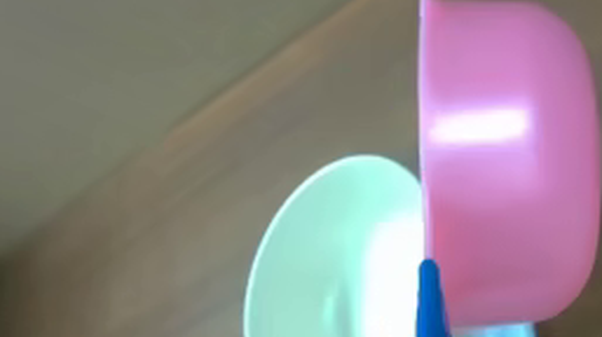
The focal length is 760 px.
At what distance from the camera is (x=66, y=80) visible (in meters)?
0.82

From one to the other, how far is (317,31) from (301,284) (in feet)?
0.98

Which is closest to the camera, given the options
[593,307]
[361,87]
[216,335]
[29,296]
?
[593,307]

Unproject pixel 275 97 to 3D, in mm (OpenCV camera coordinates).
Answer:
(-20, -67, 761)

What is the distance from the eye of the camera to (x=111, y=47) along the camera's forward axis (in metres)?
0.78

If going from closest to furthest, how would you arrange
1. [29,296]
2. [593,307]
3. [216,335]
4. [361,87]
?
[593,307] → [361,87] → [216,335] → [29,296]

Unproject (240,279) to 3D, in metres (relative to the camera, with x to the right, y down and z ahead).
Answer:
(-0.053, 0.103, 0.713)

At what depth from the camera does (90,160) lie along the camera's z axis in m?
0.95

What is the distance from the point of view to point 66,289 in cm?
96.9

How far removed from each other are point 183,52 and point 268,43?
8.1cm

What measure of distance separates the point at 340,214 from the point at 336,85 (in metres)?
0.21

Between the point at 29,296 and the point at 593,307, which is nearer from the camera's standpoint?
the point at 593,307

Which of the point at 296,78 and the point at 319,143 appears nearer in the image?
the point at 319,143

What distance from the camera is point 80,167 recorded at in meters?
0.96

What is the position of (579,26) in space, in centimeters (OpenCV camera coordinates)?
(19.1, -9.8, 51.0)

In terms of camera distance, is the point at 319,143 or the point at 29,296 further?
the point at 29,296

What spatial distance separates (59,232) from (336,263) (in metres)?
0.59

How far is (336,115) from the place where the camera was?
68.3 centimetres

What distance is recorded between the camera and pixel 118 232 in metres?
0.91

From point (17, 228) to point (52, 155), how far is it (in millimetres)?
197

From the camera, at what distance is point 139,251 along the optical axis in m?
0.86

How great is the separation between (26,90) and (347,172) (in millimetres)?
464

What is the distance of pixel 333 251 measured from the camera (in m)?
0.53
